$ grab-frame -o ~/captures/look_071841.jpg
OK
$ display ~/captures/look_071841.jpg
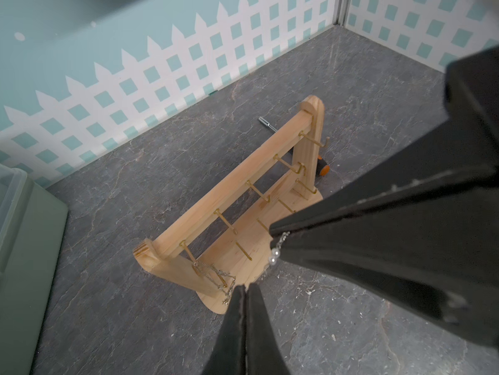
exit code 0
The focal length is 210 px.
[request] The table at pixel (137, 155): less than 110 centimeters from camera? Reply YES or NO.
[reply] YES.
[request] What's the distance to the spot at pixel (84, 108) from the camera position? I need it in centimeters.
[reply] Somewhere near 45.8 centimeters.
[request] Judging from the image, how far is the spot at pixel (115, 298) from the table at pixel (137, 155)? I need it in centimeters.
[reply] Close to 28.6 centimeters.
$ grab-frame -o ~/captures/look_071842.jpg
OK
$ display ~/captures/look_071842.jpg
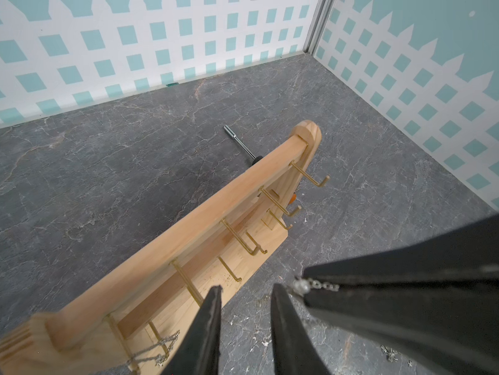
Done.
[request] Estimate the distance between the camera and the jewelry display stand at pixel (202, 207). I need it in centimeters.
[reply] I'd estimate 14.5 centimeters.
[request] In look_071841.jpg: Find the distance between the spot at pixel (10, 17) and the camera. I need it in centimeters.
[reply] About 32.5 centimeters.
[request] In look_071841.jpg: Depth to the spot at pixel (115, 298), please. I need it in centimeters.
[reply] Its depth is about 34.2 centimeters.
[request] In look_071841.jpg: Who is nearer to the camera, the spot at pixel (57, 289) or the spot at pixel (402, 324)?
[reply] Closer: the spot at pixel (402, 324)
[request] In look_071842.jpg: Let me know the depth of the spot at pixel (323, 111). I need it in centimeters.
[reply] Maybe 51.7 centimeters.
